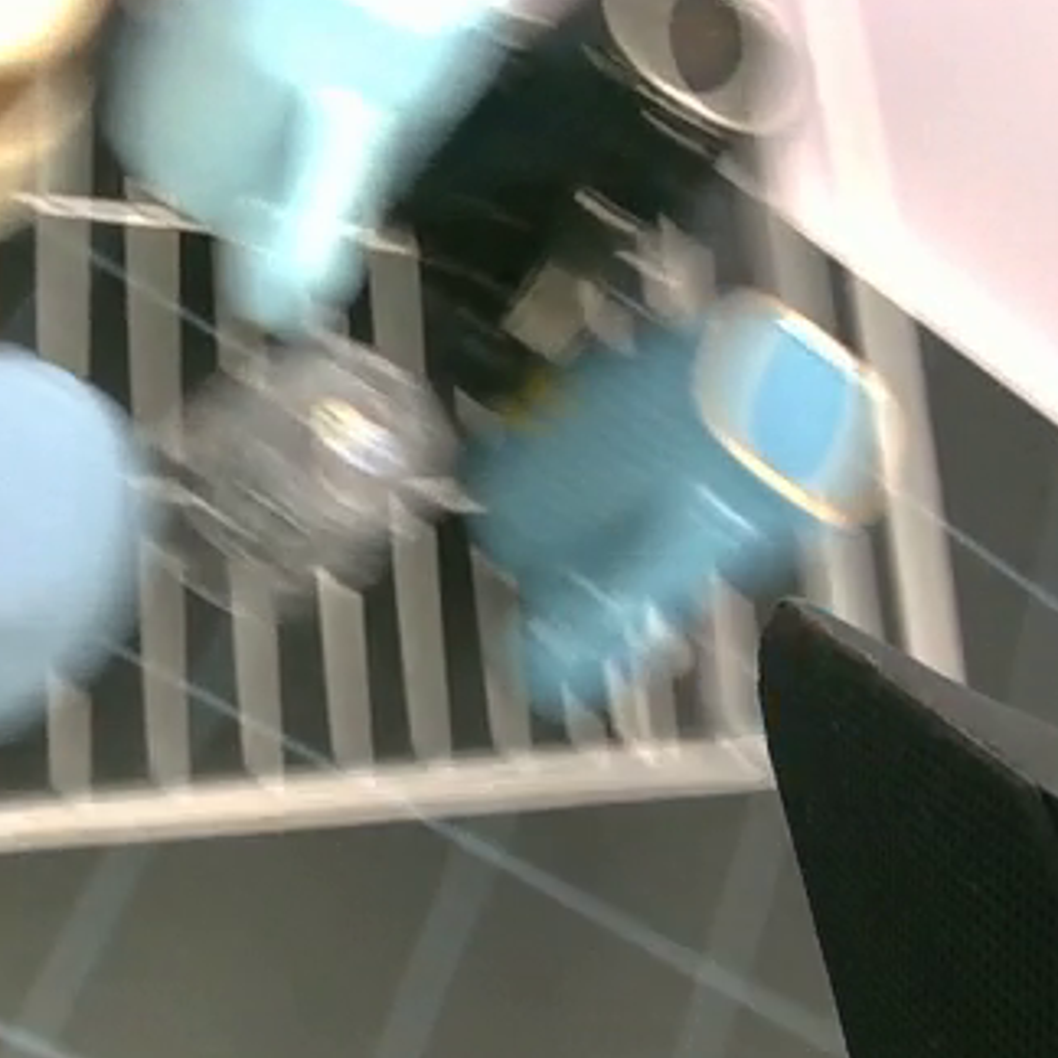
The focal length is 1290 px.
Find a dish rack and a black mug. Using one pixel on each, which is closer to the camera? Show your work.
Dish rack: at (377, 706), depth ~ 42.2 cm
Black mug: at (602, 132), depth ~ 33.5 cm
Depths: 33.5 < 42.2
Closer to the camera: black mug
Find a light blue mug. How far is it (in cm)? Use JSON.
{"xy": [282, 83], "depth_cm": 31.8}
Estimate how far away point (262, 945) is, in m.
0.386
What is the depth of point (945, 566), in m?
0.545
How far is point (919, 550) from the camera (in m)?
0.541
